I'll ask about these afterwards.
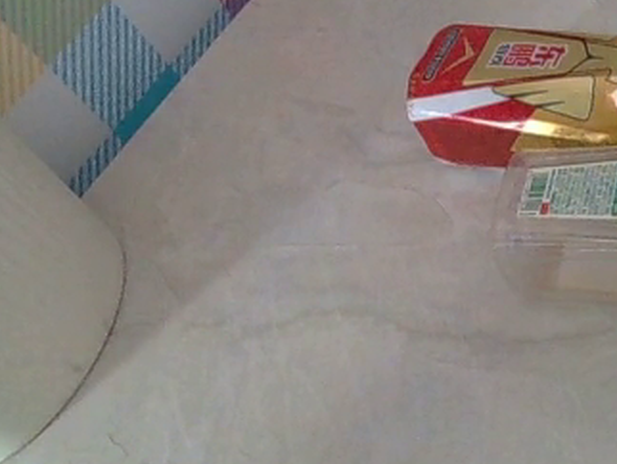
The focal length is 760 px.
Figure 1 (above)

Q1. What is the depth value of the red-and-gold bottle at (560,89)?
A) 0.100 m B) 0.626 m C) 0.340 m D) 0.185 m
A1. C

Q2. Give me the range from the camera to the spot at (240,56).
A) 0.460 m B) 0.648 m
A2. B

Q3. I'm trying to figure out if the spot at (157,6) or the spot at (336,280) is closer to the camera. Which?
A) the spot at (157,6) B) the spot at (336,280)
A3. B

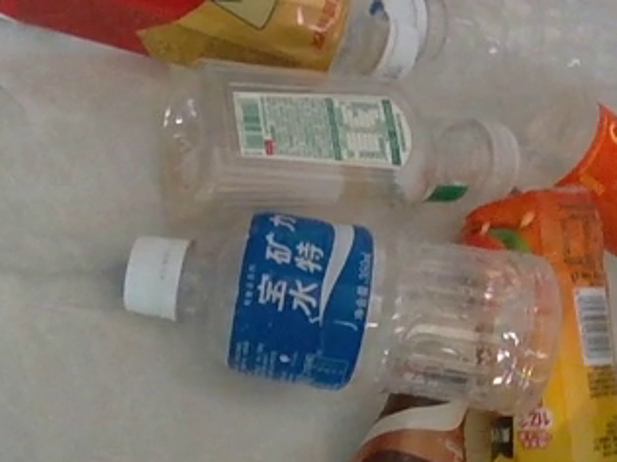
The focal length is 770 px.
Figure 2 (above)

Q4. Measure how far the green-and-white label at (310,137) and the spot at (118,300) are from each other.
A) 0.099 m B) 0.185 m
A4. A

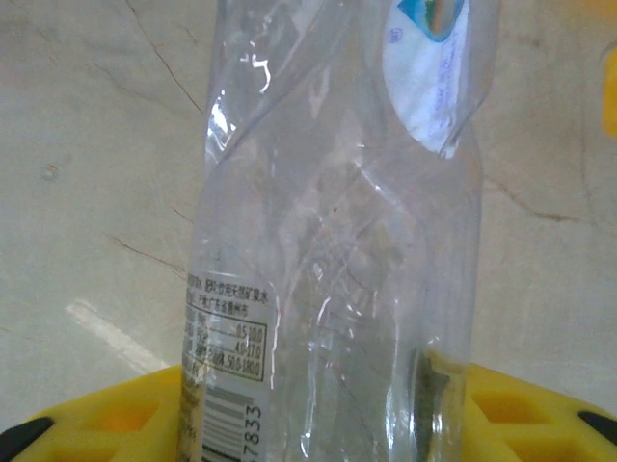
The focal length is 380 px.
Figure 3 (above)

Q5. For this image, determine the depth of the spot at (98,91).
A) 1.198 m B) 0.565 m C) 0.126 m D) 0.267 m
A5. C

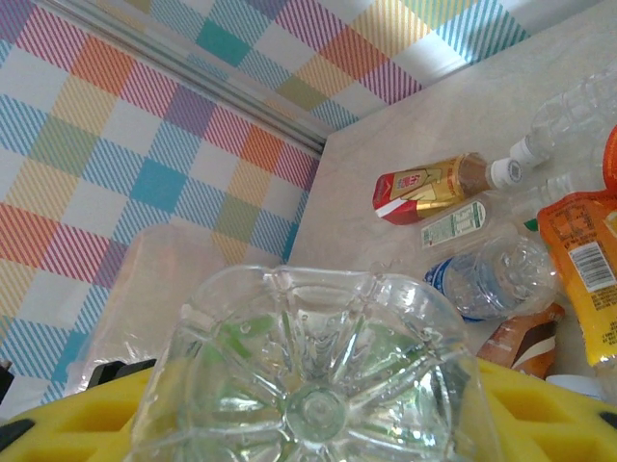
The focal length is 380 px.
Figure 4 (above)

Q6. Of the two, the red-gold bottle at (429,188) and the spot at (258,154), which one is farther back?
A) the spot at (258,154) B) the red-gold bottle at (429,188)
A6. A

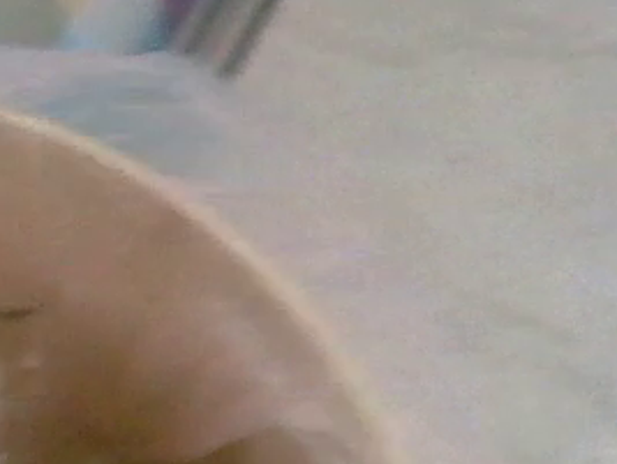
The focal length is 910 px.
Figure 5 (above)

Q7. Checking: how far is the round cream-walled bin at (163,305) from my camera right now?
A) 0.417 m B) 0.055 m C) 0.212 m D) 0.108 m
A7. C

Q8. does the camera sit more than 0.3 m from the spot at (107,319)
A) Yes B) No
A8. B

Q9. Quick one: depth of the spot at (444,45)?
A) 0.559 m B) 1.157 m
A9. A

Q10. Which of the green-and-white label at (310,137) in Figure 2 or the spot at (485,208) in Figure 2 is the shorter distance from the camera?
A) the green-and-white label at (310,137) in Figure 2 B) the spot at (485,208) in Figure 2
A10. A

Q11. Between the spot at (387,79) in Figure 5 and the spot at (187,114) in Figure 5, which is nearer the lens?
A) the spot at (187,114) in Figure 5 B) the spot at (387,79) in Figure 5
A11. A

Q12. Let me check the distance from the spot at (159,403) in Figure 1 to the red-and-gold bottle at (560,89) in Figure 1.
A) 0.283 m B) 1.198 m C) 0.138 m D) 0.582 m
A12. A

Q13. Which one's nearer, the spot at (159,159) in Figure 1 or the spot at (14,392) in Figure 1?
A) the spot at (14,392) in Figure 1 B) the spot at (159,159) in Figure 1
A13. A

